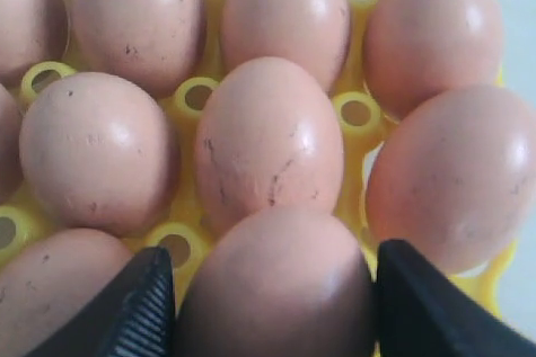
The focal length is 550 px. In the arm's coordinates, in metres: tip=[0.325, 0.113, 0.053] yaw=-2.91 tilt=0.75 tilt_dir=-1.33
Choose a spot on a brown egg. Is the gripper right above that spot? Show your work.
Brown egg: pixel (274, 332)
Going straight down, the gripper lands at: (273, 287)
Gap right in the picture ≈ 0.000 m
Gap up in the picture ≈ -0.009 m
Picture right, in the arm's axes = (cos(yaw), sin(yaw)) = (cos(-2.91), sin(-2.91)) = (-0.973, -0.230)
Picture up, in the arm's axes = (-sin(yaw), cos(yaw)) = (0.230, -0.973)
Move = gap right · picture right + gap up · picture up = 0.000 · (-0.973, -0.230) + (-0.009) · (0.230, -0.973) = (-0.002, 0.009) m
Target = tip + move = (0.325, 0.113) + (-0.002, 0.009) = (0.323, 0.122) m
Distance to move = √((-0.002)² + 0.009²) = 0.009 m
Lined up (within 0.02 m)? 0.009 < 0.02, so yes
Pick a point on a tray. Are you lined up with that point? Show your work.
Tray: pixel (193, 97)
Going straight down, the gripper lands at: (273, 287)
Gap right in the picture ≈ -0.025 m
Gap up in the picture ≈ 0.061 m
Picture right, in the arm's axes = (cos(yaw), sin(yaw)) = (cos(-2.91), sin(-2.91)) = (-0.973, -0.230)
Picture up, in the arm's axes = (-sin(yaw), cos(yaw)) = (0.230, -0.973)
Move = gap right · picture right + gap up · picture up = -0.025 · (-0.973, -0.230) + 0.061 · (0.230, -0.973) = (0.038, -0.054) m
Target = tip + move = (0.325, 0.113) + (0.038, -0.054) = (0.363, 0.059) m
Distance to move = √(0.038² + (-0.054)²) = 0.066 m
Lined up (within 0.02 m)? 0.066 ≥ 0.02, so no
